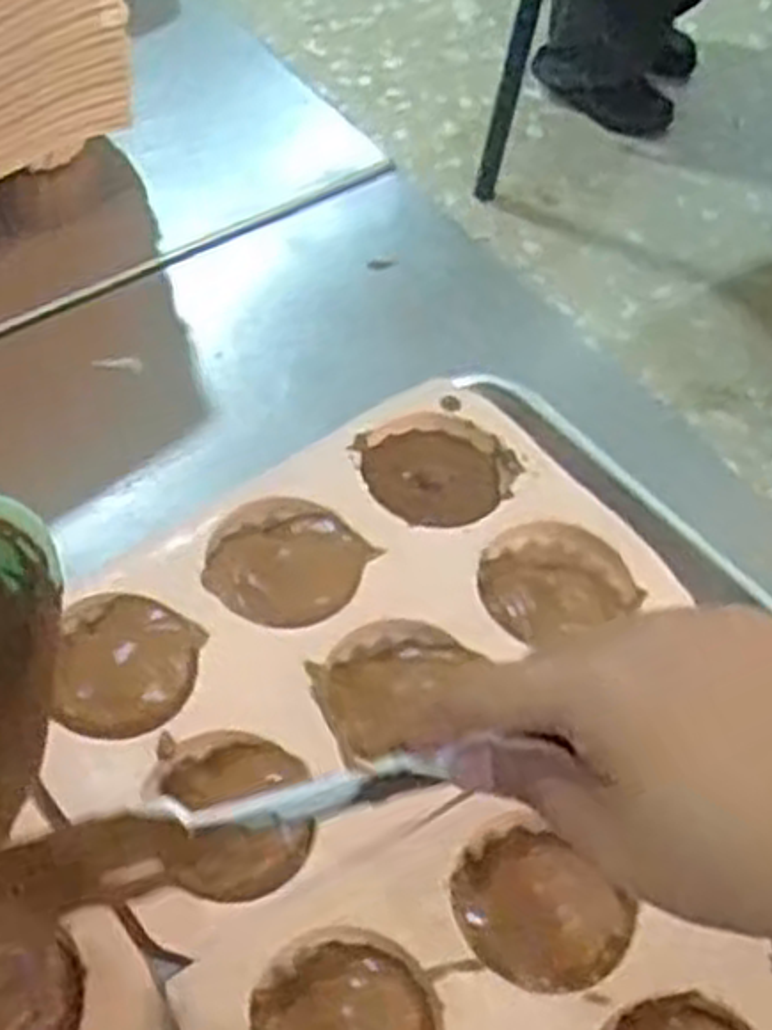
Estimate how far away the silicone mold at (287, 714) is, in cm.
55.3
